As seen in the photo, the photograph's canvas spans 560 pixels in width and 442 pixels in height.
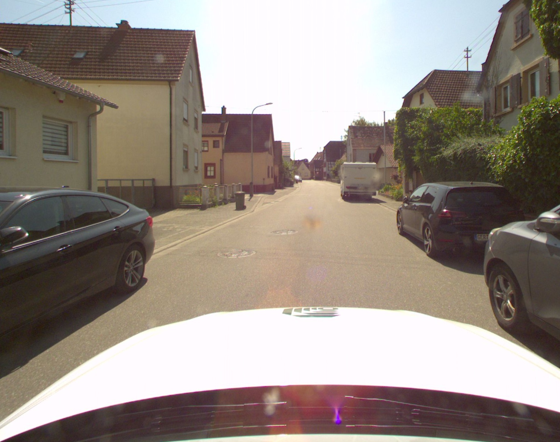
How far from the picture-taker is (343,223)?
11.7 meters

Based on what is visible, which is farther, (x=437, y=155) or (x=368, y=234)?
(x=437, y=155)

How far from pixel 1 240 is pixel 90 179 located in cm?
1029

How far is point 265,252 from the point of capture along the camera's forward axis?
7384mm

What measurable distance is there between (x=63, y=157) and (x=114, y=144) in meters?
6.47

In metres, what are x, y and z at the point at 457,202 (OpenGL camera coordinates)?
(3.21, 0.33, -5.96)

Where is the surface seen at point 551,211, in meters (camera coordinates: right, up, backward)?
(2.21, 0.07, -2.63)

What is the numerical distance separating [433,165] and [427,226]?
23.5 feet

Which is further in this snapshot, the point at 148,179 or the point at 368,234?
the point at 148,179

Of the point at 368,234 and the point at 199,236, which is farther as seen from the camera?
the point at 199,236

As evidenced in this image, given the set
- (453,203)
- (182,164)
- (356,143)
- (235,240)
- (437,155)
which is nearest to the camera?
(453,203)

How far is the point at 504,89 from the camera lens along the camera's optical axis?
12884 millimetres

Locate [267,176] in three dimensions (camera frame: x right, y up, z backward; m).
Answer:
(-1.35, 4.92, -37.67)

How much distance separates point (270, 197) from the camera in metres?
29.9

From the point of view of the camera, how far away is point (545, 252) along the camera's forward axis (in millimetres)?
2670

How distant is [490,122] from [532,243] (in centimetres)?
1380

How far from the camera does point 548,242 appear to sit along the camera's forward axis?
2657mm

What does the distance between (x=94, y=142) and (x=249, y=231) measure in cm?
690

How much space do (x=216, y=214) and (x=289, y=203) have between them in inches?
277

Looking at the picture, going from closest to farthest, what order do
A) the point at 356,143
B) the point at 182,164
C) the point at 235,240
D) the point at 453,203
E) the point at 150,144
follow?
the point at 453,203
the point at 235,240
the point at 150,144
the point at 182,164
the point at 356,143

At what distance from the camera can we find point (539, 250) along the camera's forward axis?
274 centimetres

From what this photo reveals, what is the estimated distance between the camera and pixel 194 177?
22640 mm

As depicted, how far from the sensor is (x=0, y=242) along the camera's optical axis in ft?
10.4
